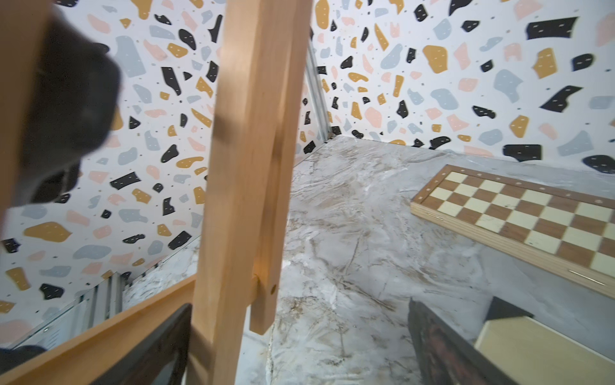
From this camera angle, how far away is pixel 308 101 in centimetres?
74.1

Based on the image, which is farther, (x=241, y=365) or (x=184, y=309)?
(x=241, y=365)

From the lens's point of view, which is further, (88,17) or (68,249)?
(68,249)

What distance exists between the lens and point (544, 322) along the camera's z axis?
0.225 m

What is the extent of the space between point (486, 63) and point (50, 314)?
1000 mm

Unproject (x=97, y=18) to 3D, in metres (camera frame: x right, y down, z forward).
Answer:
(-0.395, -0.309, 0.413)

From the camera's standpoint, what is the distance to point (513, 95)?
0.391 meters

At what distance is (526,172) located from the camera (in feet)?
1.246

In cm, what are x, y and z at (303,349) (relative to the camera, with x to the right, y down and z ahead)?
(0.1, 18.6, 27.3)

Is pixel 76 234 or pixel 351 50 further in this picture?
pixel 351 50

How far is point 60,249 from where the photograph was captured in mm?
454

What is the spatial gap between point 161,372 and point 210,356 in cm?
1.9

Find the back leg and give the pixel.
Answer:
[276, 186]

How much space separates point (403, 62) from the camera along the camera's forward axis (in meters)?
0.497

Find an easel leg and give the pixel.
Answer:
[232,200]

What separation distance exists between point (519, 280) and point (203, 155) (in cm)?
65.2

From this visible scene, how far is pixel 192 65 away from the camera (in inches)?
20.54

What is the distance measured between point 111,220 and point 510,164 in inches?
33.25

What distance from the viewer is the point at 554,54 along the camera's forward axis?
33.4 centimetres
